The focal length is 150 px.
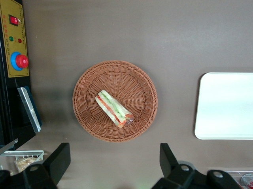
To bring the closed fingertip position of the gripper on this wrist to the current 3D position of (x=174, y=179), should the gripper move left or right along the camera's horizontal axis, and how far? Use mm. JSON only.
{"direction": "right", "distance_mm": 41}

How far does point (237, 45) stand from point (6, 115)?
78.0cm

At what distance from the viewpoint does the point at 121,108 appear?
0.49 metres

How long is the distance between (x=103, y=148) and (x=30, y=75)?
39.8 cm

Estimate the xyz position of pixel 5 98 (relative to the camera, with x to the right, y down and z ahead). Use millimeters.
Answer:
(-350, 4, 438)

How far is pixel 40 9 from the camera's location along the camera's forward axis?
1.691ft

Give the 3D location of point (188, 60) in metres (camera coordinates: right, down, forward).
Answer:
(0.218, -0.130, 0.547)

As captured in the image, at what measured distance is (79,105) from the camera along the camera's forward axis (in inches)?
21.51

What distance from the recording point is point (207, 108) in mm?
582

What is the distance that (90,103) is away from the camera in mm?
572

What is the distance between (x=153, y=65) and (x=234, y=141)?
0.45m

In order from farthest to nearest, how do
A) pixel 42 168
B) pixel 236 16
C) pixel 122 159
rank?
pixel 122 159 > pixel 236 16 > pixel 42 168

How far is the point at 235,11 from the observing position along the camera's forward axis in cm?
51.2

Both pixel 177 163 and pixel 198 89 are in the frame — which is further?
pixel 198 89

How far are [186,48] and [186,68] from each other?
72 mm

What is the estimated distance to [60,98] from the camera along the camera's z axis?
58.1 centimetres

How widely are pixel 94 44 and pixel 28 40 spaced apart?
0.23 metres

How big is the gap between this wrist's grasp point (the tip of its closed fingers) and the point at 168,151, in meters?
0.06

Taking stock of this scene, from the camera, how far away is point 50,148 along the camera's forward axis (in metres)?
0.63

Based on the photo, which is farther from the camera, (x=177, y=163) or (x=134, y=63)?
(x=134, y=63)

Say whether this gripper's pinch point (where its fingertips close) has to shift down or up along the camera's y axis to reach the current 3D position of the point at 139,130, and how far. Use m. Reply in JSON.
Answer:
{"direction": "down", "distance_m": 0.072}

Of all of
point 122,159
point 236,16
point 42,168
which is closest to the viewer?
point 42,168

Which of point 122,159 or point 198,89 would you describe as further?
point 122,159

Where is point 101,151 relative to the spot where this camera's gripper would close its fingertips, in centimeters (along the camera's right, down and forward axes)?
(-9.4, 17.7, 46.8)

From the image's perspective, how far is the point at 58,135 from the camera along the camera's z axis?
2.022ft

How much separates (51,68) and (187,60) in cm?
49.5

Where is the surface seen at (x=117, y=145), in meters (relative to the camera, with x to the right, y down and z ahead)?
(-0.042, 0.200, 0.625)
